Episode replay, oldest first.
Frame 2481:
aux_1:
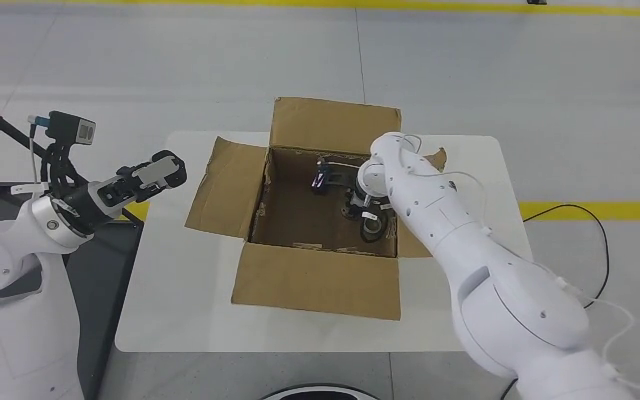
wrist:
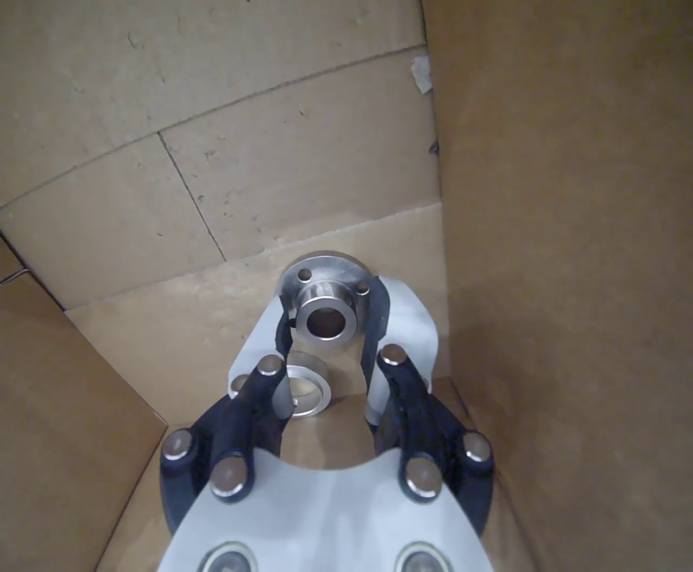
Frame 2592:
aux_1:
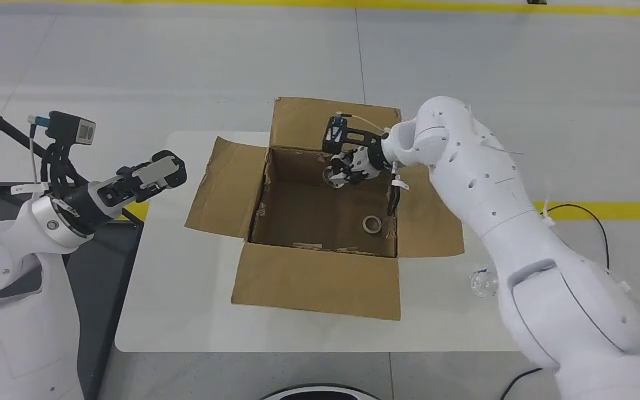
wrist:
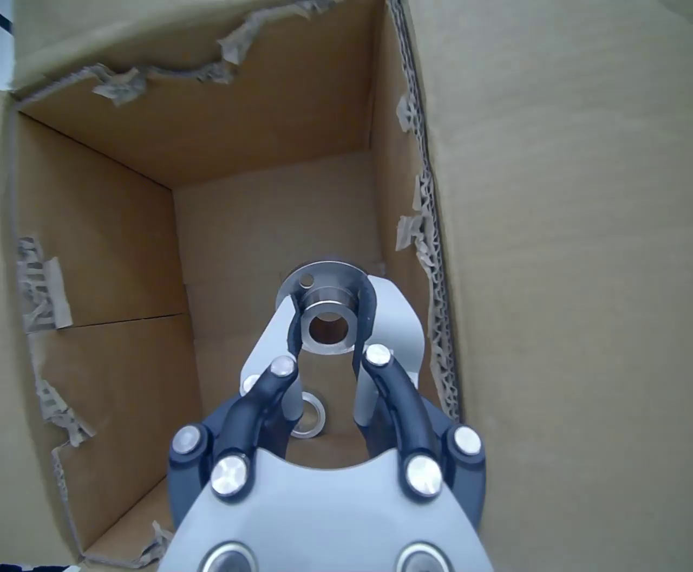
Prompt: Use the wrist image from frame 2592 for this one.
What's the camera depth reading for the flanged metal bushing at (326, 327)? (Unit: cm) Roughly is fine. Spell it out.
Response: thirteen centimetres

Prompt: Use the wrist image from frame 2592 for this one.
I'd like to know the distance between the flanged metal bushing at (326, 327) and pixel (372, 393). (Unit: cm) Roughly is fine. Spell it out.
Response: five centimetres

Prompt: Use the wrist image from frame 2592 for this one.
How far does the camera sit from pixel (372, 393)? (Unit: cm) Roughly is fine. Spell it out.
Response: eight centimetres

